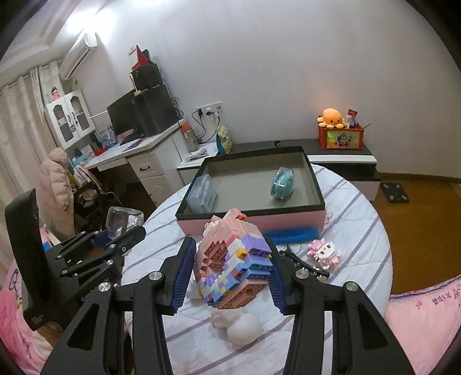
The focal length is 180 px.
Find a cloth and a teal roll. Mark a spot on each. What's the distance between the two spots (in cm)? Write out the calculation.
Cloth: at (354, 202), depth ≈ 29.9 cm
Teal roll: at (282, 183), depth ≈ 34.5 cm
Difference in the image plane ≈ 15.7 cm
Depth difference = 34.5 − 29.9 = 4.6 cm
Straight-line distance = √(difference in the image plane² + depth difference²) = √(15.7² + 4.6²) = 16.4 cm
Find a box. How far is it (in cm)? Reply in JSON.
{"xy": [288, 220], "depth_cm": 28.7}
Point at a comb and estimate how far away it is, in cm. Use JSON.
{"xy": [291, 235], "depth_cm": 28.4}
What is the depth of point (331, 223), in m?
0.285
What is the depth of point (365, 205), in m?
0.283
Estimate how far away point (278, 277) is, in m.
0.076
